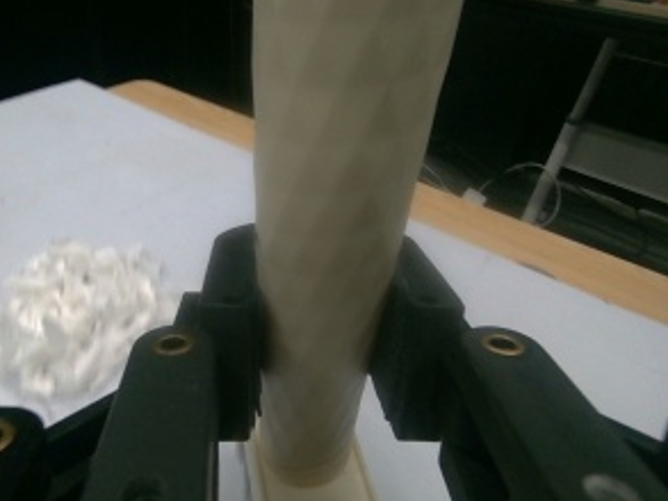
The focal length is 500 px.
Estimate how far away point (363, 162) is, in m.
0.064
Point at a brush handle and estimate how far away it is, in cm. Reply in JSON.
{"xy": [336, 208], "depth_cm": 6.9}
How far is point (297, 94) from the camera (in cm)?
6.1
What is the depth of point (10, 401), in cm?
24.8
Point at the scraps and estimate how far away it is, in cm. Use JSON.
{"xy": [76, 310], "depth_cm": 28.0}
